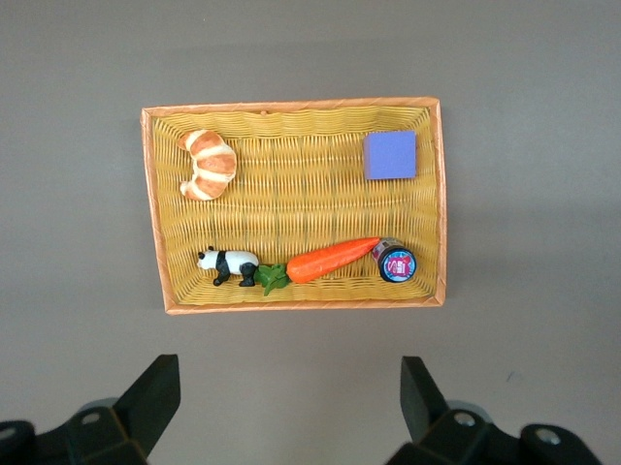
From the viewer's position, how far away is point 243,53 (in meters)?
0.545

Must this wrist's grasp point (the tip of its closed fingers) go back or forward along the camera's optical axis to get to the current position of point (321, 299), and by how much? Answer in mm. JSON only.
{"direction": "forward", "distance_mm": 371}

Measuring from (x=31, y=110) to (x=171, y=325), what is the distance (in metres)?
0.385

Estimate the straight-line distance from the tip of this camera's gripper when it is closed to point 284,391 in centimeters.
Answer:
49.0

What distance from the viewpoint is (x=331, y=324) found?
59.8 centimetres

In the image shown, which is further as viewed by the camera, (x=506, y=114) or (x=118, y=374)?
(x=118, y=374)

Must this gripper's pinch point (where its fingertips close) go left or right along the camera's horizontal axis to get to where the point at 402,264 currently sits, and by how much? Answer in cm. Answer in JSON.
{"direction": "right", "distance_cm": 12.7}

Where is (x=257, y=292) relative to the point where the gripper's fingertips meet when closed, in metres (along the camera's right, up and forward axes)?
(-0.072, -0.019, 0.389)

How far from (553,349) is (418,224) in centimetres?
31.0

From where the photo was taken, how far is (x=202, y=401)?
61.7 cm

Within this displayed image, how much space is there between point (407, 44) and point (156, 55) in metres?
0.366

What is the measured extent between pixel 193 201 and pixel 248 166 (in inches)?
3.90

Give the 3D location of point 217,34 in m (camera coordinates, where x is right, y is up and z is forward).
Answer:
(-0.139, 0.294, 0.542)

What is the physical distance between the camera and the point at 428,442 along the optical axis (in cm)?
9.6

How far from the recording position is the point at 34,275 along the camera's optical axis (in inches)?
23.25

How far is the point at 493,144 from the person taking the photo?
0.559 m

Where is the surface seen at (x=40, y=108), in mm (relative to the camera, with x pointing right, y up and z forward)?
(-408, 191, 557)

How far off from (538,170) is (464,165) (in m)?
0.112

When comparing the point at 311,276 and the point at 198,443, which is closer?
the point at 311,276

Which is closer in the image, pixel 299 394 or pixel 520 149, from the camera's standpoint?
pixel 520 149

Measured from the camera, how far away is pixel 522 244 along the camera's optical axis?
579 millimetres

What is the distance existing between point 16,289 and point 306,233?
0.471 metres

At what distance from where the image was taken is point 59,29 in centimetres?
54.2

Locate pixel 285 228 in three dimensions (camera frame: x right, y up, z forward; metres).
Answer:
(-0.042, 0.013, 0.575)

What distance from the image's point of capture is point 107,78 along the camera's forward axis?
55.1 centimetres
